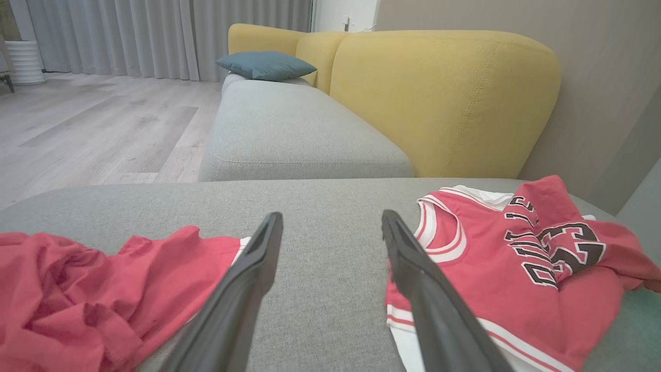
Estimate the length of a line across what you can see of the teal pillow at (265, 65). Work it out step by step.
True span ≈ 59.2 cm
Endpoints: (220, 65), (312, 65)
Apparent span = 312 − 220 = 92 px
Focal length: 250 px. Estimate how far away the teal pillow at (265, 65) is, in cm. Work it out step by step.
Distance = focal length × true span / apparent span = 250 × 59.2 / 92 = 160.9 cm
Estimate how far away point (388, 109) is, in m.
0.903
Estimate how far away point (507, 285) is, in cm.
23.0
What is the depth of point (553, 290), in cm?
22.7
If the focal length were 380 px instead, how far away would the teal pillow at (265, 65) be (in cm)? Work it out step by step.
Distance = focal length × true span / apparent span = 380 × 59.2 / 92 = 244.5 cm
